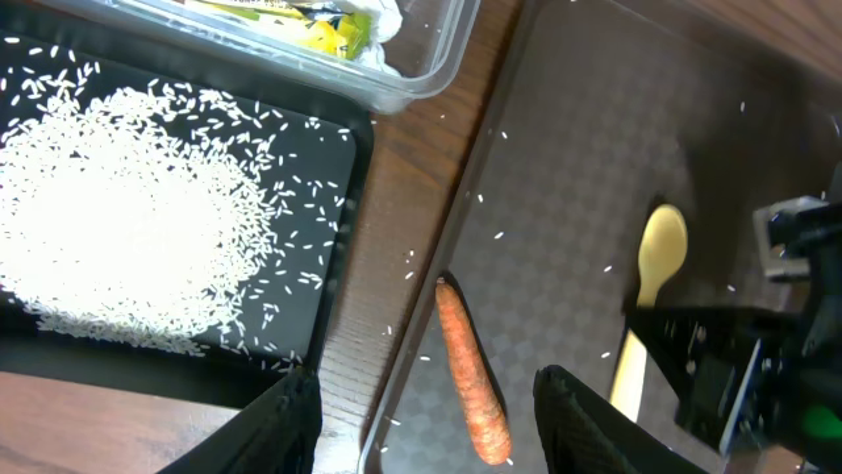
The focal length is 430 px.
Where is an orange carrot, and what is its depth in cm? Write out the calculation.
Pixel: (478, 399)
Endpoints: (452, 376), (484, 367)
Span in the image = sqrt((484 - 452)^2 + (376 - 367)^2) = 33 px
Physical span ≈ 2.2 cm
Depth = focal length * physical span / span in the image = 430 * 2.2 / 33 = 28.7 cm
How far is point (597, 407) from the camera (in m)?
0.072
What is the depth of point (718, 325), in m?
0.225
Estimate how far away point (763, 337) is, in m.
0.200
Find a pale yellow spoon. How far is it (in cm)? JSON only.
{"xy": [662, 254], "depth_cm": 31.7}
